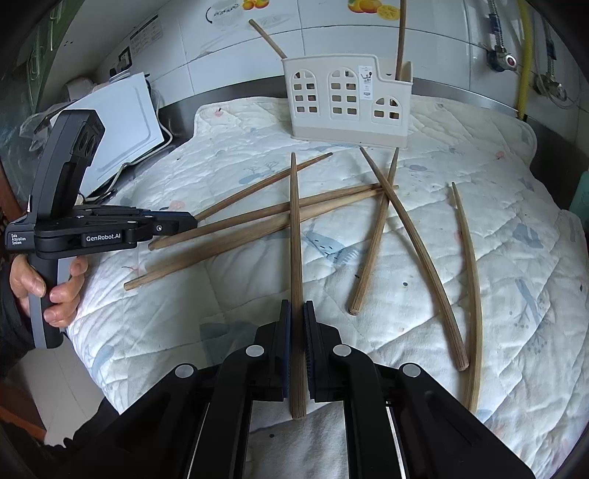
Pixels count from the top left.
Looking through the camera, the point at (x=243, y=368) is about 68 mm away.
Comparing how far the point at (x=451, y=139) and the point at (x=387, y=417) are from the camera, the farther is the point at (x=451, y=139).
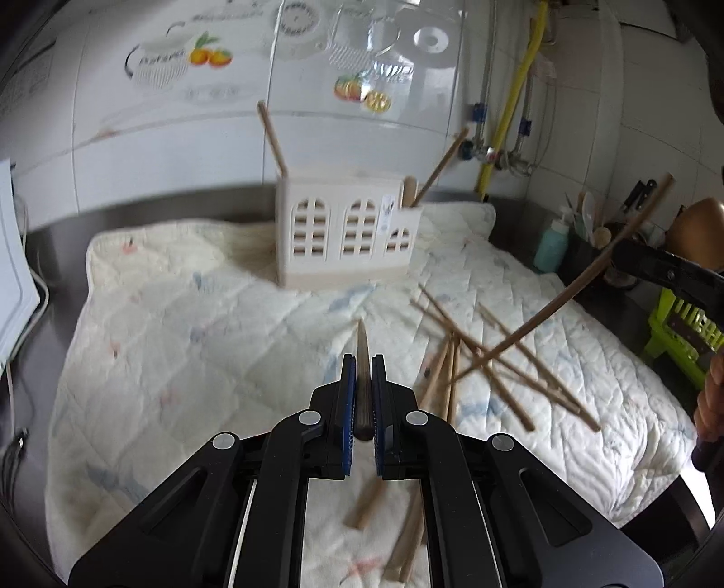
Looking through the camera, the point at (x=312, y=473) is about 65 mm away.
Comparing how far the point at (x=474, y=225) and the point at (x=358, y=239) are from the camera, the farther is the point at (x=474, y=225).
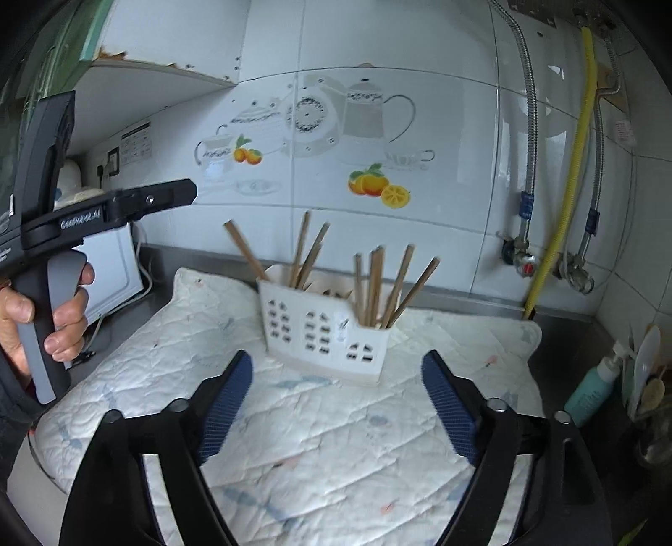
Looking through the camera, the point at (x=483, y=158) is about 312 mm away.
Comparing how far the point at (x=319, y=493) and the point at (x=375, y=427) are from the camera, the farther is the point at (x=375, y=427).
